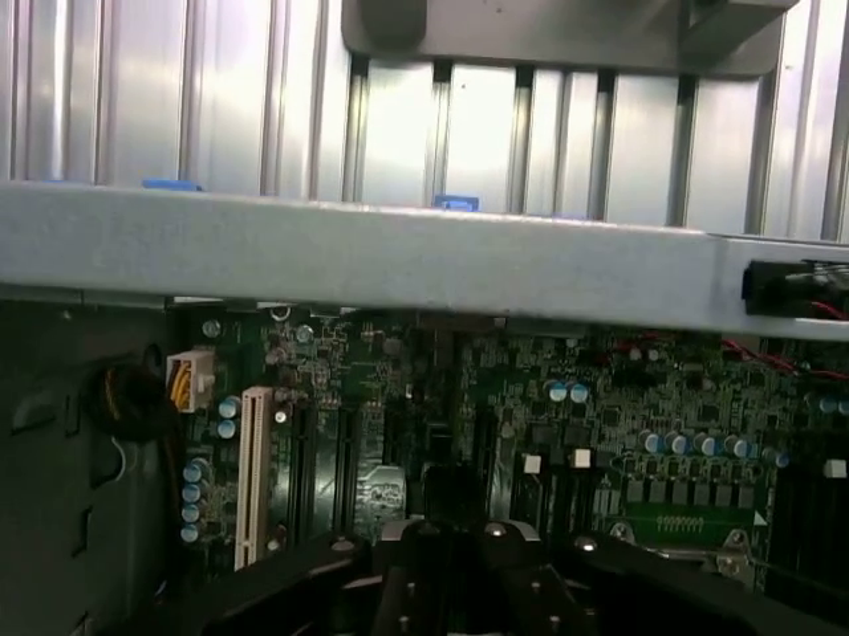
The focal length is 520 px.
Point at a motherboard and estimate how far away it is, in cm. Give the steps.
Pixel: (650, 437)
Opposite edges: (186, 440), (821, 454)
Apparent span = sqrt((821 - 186)**2 + (454 - 440)**2) = 635 px
Physical span ~ 29.1 cm
Depth = focal length * physical span / apparent span = 520 * 29.1 / 635 = 23.8 cm
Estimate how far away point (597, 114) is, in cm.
25.2
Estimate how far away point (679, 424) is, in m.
0.239
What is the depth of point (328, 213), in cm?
8.3
